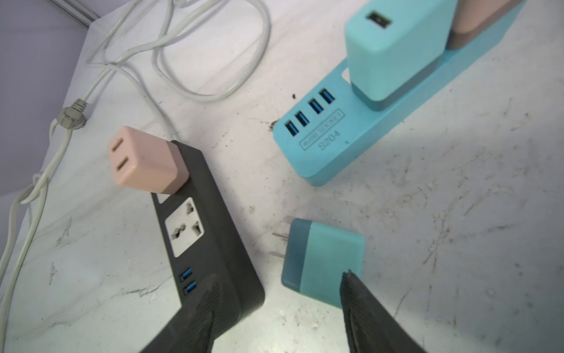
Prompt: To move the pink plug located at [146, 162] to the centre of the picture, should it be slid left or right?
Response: Right.

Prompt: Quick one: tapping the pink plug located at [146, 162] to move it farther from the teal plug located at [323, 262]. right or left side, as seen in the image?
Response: Right.

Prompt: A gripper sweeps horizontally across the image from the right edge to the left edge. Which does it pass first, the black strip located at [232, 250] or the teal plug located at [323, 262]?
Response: The teal plug.

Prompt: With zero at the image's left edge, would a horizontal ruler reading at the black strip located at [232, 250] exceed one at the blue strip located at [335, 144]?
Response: No.

